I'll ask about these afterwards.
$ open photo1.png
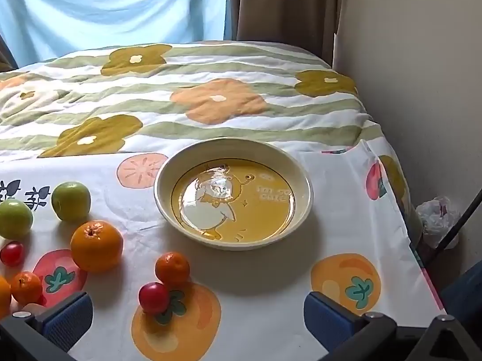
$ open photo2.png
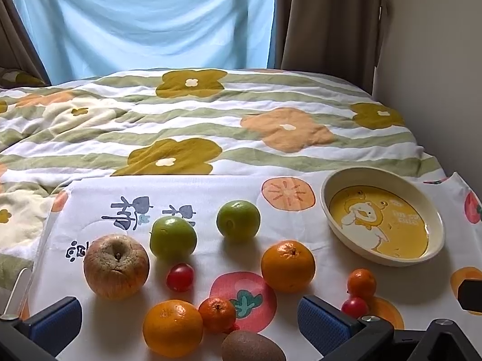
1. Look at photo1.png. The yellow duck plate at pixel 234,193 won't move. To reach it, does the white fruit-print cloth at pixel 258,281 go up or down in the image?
Up.
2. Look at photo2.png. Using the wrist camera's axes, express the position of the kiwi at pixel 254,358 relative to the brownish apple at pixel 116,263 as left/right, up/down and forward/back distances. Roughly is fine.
13 centimeters right / 8 centimeters down / 5 centimeters back.
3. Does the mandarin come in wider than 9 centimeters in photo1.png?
No.
